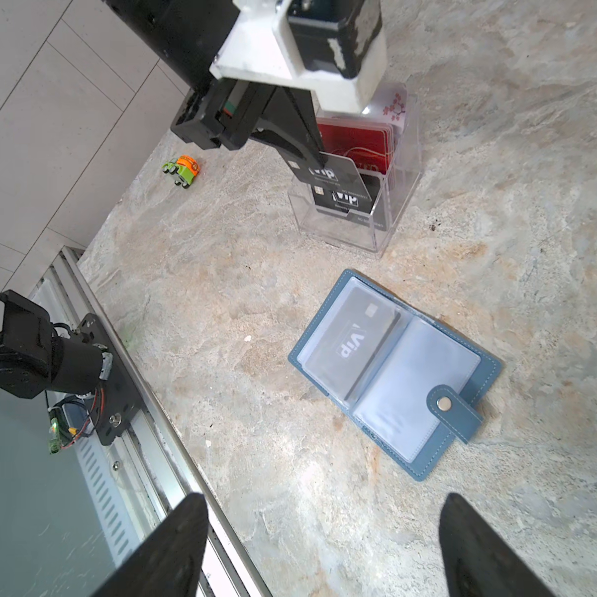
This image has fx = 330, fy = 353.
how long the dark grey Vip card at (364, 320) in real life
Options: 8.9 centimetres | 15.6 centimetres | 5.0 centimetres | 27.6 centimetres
8.9 centimetres
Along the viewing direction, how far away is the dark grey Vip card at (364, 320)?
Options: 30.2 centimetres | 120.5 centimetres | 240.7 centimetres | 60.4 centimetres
30.2 centimetres
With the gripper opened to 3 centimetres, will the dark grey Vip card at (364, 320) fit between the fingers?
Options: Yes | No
No
